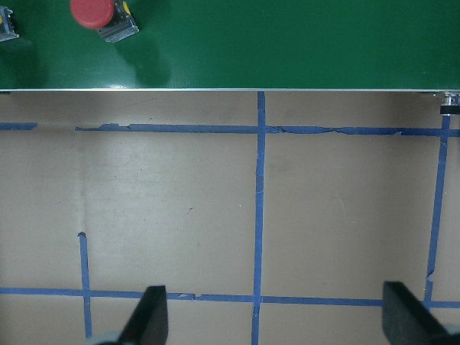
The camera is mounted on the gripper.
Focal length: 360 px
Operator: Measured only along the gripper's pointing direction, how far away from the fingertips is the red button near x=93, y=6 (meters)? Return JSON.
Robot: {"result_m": 0.19}
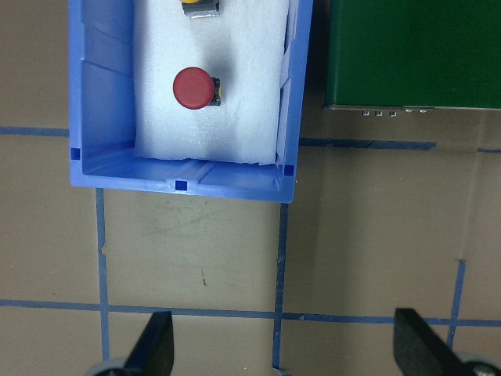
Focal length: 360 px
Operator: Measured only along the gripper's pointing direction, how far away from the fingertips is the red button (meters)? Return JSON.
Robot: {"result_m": 0.19}
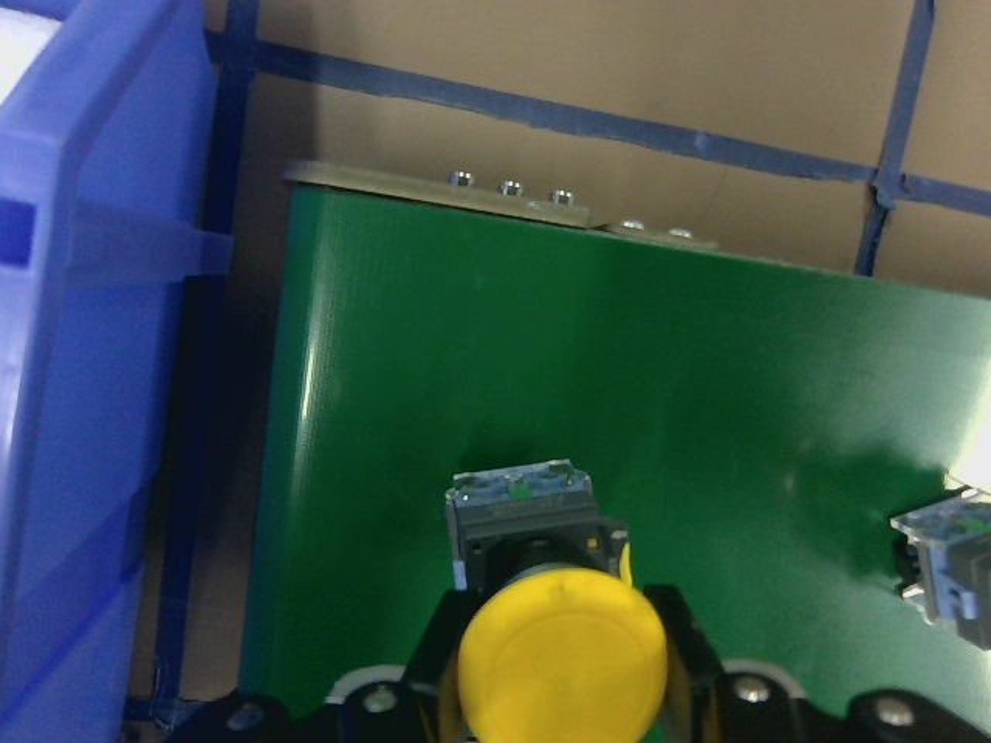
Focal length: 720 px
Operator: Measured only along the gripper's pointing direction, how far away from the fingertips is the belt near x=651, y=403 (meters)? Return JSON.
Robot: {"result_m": 0.05}
